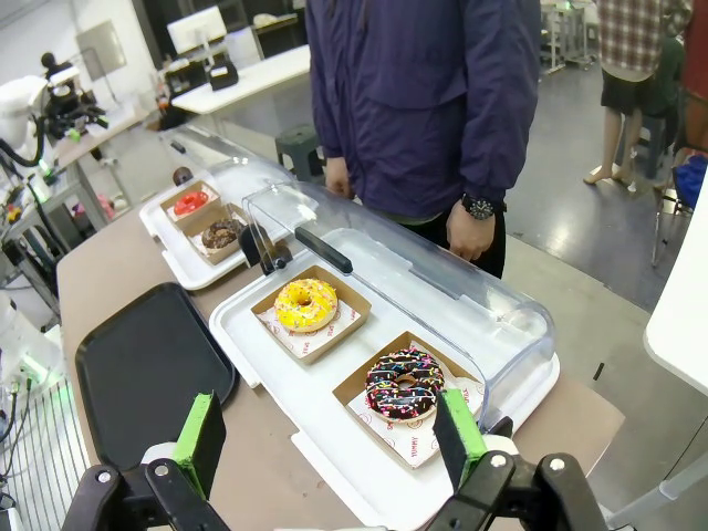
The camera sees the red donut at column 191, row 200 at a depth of 0.91 m.
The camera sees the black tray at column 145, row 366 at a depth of 0.60 m.
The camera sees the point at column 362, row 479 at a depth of 0.41 m.
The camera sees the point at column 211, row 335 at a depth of 0.62 m.
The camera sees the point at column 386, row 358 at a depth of 0.48 m.
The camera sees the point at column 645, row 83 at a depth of 1.57 m.
